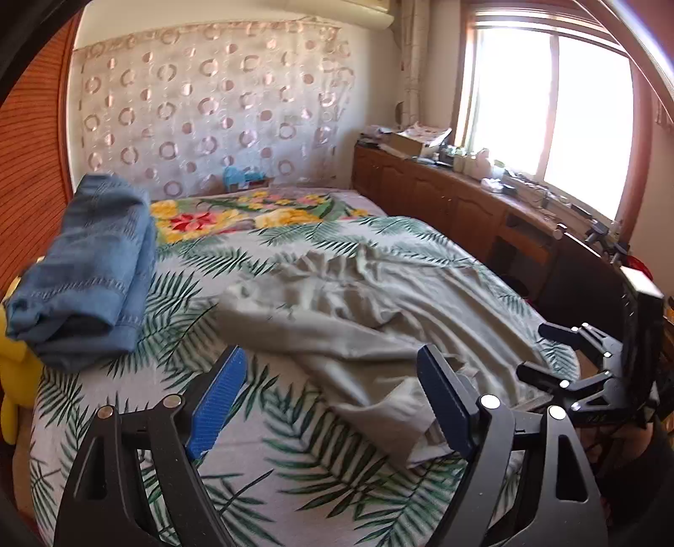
Query: how far apart pixel (403, 225) and pixel (389, 143)
I need it in meters.
Result: approximately 1.622 metres
Query: Which is the far one, pixel (403, 225) or pixel (287, 305)?
Result: pixel (403, 225)
Query: If I'm looking through this camera, how far away is pixel (459, 155) in meters?
Result: approximately 1.509 metres
Query: Let me know whether pixel (116, 208) is farther from the camera than 0.4 metres. Write 1 for yes and 0 for no.
Result: 0
Query: How far is pixel (262, 403) away from pixel (459, 155) in meters?
Result: approximately 1.906 metres
